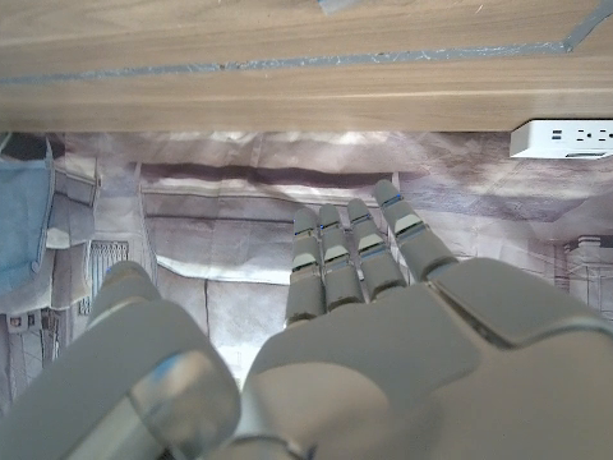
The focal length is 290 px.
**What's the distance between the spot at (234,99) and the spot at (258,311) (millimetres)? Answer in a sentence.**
The estimated distance from the spot at (258,311) to the spot at (234,99) is 381 millimeters.

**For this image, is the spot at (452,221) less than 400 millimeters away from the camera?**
no

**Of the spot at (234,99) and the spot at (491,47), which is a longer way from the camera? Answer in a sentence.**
Of the spot at (234,99) and the spot at (491,47), the camera is farther from the spot at (234,99).

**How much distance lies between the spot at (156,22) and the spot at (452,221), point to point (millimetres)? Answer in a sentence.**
The real-world distance between the spot at (156,22) and the spot at (452,221) is approximately 526 millimeters.

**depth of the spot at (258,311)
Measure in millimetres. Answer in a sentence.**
The spot at (258,311) appears at a camera distance of 614 millimeters.

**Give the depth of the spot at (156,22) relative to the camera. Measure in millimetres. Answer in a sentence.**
By my estimate, the spot at (156,22) is 297 millimeters from the camera.

